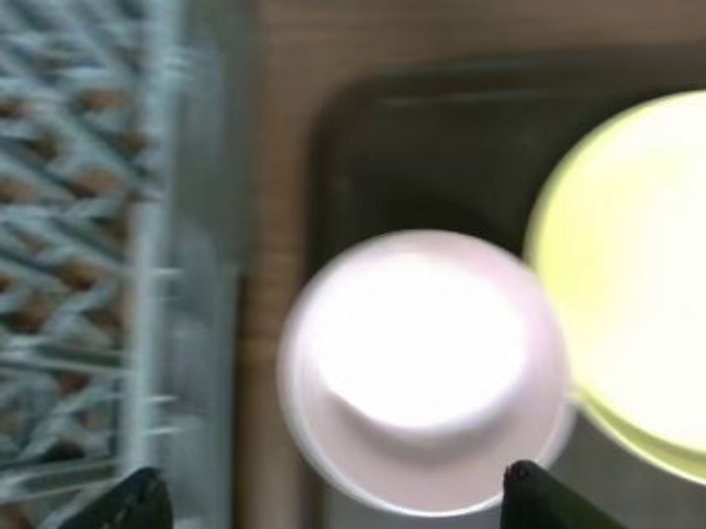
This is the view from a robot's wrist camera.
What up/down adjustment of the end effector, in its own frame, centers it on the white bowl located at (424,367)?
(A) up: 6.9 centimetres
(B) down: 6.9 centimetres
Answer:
B
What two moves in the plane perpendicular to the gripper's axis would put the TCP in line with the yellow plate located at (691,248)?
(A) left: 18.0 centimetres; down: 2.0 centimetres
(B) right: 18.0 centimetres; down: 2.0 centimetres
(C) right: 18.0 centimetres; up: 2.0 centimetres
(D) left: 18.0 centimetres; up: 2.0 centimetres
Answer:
B
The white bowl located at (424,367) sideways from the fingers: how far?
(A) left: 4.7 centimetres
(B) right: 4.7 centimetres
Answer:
B
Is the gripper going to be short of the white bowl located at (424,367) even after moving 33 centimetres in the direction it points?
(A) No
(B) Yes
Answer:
A
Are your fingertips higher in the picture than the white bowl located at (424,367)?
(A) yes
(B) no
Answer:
B
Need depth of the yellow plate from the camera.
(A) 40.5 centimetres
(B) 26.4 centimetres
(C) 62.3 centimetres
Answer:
B
